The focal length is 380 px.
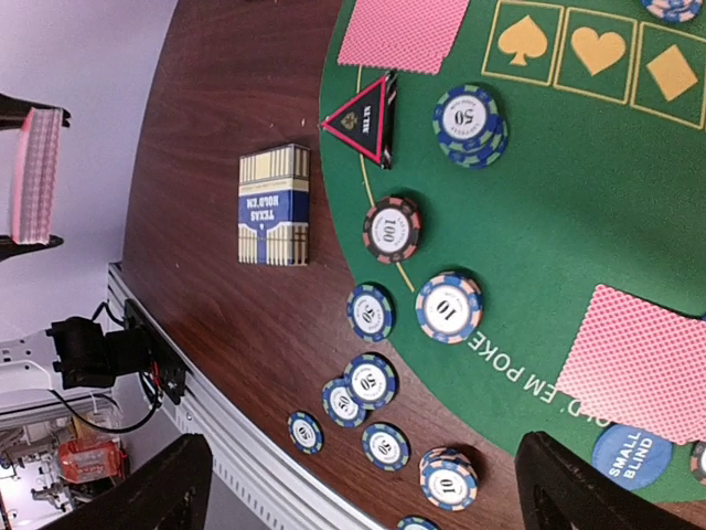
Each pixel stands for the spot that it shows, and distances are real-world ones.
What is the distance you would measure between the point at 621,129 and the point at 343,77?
0.194 meters

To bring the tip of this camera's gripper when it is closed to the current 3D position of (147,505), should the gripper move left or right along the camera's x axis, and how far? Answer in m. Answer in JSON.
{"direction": "left", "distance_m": 0.049}

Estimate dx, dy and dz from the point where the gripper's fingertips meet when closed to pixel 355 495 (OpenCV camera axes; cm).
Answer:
(-0.4, 14.0, 18.0)

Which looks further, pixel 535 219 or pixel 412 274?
pixel 412 274

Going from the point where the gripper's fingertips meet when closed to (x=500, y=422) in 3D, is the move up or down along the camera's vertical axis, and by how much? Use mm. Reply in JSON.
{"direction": "down", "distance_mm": 42}

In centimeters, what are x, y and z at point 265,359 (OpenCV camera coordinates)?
(-8.4, 8.8, 32.5)

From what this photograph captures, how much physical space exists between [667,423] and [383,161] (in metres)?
0.233

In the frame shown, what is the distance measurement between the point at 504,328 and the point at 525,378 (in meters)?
0.032

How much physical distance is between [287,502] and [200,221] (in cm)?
31.0

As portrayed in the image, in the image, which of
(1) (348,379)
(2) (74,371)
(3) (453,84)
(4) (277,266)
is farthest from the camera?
(2) (74,371)

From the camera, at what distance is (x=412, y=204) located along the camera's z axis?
0.226m

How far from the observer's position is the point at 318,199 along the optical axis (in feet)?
0.918

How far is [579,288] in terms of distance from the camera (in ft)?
0.575

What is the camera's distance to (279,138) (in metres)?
0.302

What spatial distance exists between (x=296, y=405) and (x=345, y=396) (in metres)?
0.066

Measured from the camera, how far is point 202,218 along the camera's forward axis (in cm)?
37.8

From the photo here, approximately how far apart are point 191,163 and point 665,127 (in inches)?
17.11

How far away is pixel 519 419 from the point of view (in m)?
0.195

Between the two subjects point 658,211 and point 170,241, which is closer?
point 658,211

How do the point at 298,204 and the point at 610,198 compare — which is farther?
the point at 298,204

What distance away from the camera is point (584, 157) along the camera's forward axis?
0.169 meters

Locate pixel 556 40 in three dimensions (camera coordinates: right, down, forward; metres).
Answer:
(0.114, -0.128, 0.169)

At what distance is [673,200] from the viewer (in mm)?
142

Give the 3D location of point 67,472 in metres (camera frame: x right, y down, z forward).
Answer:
(-0.650, 0.469, 0.568)

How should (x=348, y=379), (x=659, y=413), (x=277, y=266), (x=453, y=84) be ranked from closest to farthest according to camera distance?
1. (x=659, y=413)
2. (x=453, y=84)
3. (x=348, y=379)
4. (x=277, y=266)

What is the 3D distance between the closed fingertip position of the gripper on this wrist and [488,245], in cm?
14.8

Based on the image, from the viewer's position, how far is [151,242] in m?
0.461
